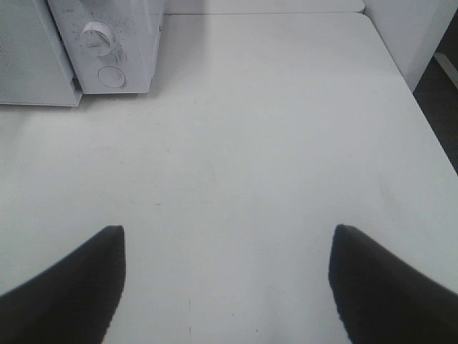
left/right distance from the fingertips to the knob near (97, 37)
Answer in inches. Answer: 5.8 in left
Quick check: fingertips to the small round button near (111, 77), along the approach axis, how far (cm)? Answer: 39.8 cm
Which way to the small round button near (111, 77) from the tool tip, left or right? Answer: Left
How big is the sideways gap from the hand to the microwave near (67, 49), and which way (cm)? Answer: 19.5 cm left
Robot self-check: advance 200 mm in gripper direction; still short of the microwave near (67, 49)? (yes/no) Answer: Yes
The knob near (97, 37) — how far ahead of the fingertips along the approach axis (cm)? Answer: 34.8 cm
